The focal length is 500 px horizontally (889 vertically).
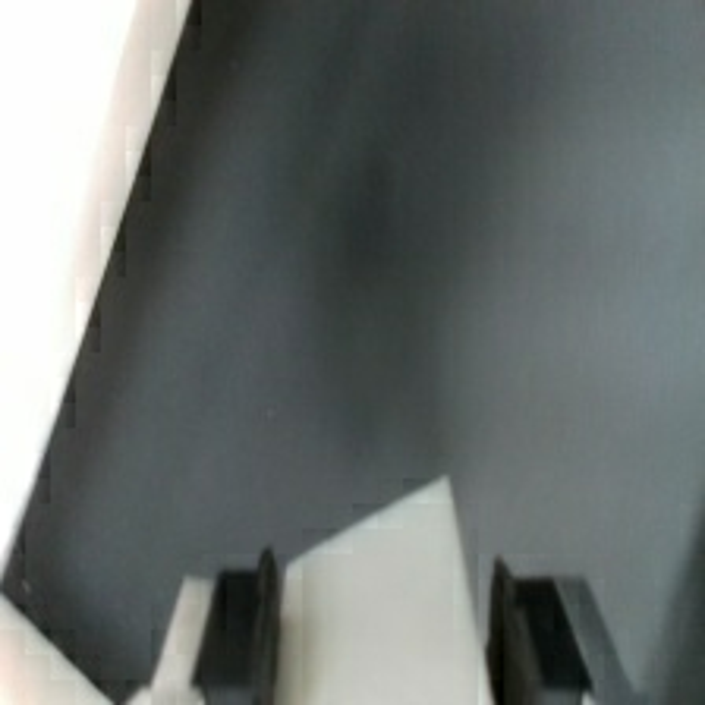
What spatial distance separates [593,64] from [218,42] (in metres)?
0.084

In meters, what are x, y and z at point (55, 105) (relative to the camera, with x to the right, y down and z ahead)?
(-0.056, -0.025, 0.092)

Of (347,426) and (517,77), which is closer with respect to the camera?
(517,77)

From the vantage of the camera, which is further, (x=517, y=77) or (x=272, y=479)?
(x=272, y=479)

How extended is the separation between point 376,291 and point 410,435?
2.5 cm

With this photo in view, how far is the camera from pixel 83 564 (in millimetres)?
144

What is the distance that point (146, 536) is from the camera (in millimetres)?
142

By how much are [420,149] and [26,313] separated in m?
0.087

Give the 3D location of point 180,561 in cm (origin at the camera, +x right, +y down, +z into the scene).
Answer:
(-5.1, 3.5, 14.4)

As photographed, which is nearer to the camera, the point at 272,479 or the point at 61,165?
the point at 61,165

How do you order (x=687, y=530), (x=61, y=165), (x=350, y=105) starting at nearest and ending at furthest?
(x=61, y=165)
(x=350, y=105)
(x=687, y=530)

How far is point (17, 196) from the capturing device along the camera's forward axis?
0.096 m

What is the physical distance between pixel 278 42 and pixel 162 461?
0.233 feet

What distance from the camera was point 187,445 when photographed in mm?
136

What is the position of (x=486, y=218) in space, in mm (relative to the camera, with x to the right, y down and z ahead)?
(31, -17, 120)

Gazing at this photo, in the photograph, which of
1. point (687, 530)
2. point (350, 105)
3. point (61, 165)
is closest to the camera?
point (61, 165)

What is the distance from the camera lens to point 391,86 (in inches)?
4.49

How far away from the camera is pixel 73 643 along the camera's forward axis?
151mm

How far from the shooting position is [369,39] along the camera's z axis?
0.112 metres

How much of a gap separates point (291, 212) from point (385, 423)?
0.131 ft

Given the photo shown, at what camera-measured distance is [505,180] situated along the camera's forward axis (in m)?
0.118

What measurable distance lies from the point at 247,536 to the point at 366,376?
0.145 feet

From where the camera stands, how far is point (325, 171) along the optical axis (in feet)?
0.389
